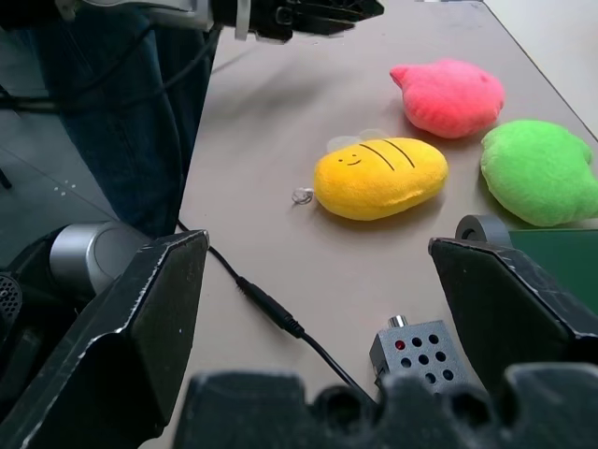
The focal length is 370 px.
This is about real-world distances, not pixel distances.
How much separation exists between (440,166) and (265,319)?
17.6 centimetres

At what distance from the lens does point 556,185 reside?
26.1 centimetres

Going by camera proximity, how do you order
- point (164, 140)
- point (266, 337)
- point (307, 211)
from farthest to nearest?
point (164, 140), point (307, 211), point (266, 337)

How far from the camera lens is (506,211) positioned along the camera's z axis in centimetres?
29.7

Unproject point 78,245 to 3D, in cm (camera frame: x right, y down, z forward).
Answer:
(-19.9, 2.1, 33.9)

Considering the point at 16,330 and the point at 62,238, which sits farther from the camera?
the point at 62,238

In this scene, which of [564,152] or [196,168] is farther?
[196,168]

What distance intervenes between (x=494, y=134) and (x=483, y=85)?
2.30 inches

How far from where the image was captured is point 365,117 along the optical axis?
379mm

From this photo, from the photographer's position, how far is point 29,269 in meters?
0.319

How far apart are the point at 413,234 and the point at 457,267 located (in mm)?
208

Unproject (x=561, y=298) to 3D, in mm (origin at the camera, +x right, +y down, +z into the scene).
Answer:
(47, 13, 64)

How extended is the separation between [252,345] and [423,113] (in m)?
0.246

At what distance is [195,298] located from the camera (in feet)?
0.300

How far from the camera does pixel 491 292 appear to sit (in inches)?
2.90

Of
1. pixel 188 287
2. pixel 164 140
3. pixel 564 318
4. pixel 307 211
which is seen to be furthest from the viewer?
pixel 164 140

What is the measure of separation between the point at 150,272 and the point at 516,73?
515 millimetres

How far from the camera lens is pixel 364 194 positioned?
269mm

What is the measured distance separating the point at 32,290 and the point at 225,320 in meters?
0.177

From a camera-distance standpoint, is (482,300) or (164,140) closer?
(482,300)

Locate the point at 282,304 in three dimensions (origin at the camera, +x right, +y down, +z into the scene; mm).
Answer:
(-7, 57, 259)

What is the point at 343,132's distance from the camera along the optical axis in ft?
1.203

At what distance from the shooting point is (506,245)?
20.0 centimetres
